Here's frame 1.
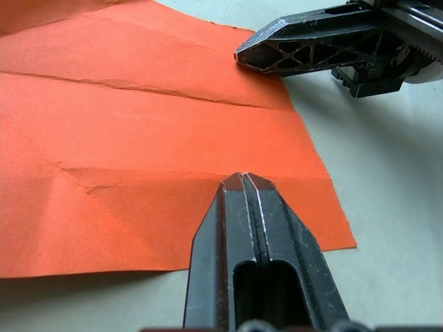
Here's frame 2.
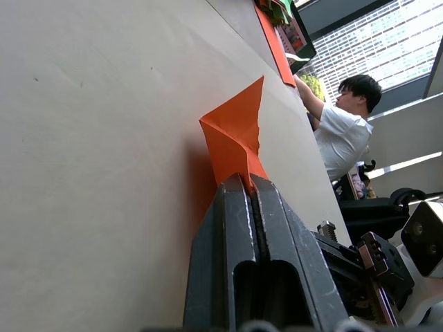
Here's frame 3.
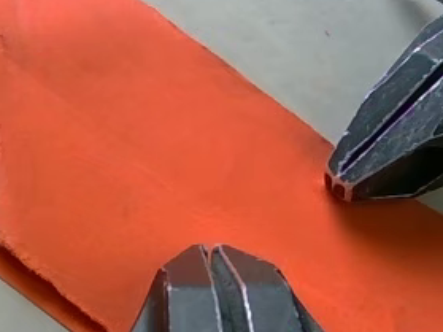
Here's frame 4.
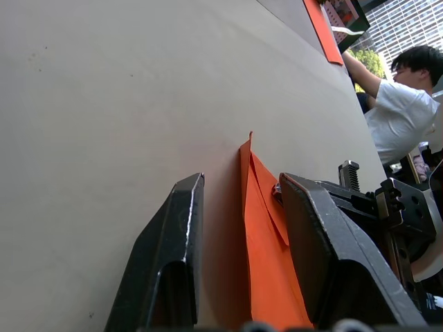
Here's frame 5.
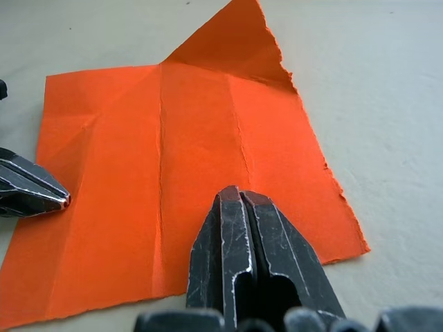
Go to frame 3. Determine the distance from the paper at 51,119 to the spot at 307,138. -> Approx. 5.7 cm.
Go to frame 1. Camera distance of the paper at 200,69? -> Approx. 13.7 cm.
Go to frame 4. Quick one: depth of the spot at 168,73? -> Approx. 14.7 cm.
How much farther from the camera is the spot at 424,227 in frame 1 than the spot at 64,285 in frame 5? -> 2.9 cm.
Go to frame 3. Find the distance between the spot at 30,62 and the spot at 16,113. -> Approx. 1.3 cm.
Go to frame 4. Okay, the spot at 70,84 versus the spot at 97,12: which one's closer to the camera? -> The spot at 70,84.
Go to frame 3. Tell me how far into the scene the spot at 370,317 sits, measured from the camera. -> Approx. 12.0 cm.
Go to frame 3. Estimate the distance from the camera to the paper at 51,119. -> Approx. 11.3 cm.
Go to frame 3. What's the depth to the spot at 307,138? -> Approx. 14.1 cm.
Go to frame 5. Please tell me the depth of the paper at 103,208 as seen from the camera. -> Approx. 12.0 cm.
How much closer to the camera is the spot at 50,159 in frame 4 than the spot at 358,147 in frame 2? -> 105.5 cm.
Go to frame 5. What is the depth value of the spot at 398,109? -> Approx. 13.1 cm.
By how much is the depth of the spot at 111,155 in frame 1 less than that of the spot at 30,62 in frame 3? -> 2.6 cm.
